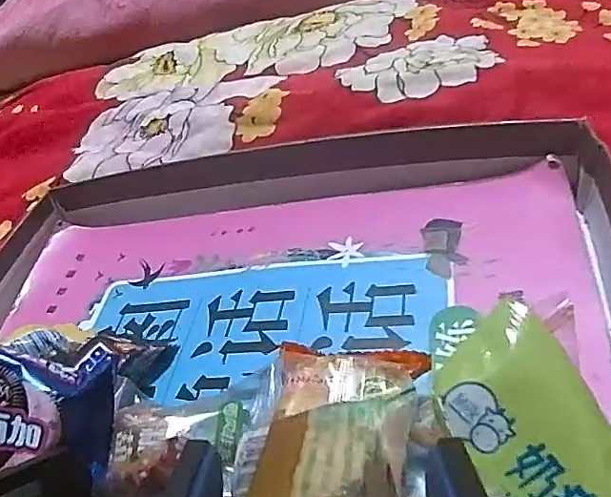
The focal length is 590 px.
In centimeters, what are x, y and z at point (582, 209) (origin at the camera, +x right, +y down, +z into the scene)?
(11.8, -1.9, 23.0)

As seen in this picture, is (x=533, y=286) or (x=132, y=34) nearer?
(x=533, y=286)

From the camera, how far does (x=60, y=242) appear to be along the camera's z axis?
32.5 cm

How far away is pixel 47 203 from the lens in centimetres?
33.0

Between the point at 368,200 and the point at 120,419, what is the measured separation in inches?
6.39

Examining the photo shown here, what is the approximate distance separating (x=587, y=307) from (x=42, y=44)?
2.267 ft

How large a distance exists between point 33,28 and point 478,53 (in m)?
0.57

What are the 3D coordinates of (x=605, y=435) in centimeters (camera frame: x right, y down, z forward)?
(7.1, 4.3, 12.1)

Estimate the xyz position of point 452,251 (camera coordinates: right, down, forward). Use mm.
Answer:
(61, 1, 240)

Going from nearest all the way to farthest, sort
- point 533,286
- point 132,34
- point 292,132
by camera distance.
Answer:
1. point 533,286
2. point 292,132
3. point 132,34

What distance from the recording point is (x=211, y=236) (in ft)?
0.97

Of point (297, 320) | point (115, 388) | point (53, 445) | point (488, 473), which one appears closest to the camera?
point (488, 473)

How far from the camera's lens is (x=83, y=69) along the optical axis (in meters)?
0.60

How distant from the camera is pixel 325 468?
0.12m

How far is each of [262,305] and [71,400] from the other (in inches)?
3.93

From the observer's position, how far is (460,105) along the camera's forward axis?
30.9cm

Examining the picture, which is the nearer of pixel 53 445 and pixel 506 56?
pixel 53 445

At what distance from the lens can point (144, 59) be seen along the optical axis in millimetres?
548

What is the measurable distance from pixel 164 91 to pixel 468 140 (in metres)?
0.26

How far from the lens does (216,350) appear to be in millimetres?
230

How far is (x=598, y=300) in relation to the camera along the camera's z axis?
19.5cm

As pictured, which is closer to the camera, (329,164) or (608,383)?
(608,383)

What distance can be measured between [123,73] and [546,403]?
0.52 metres
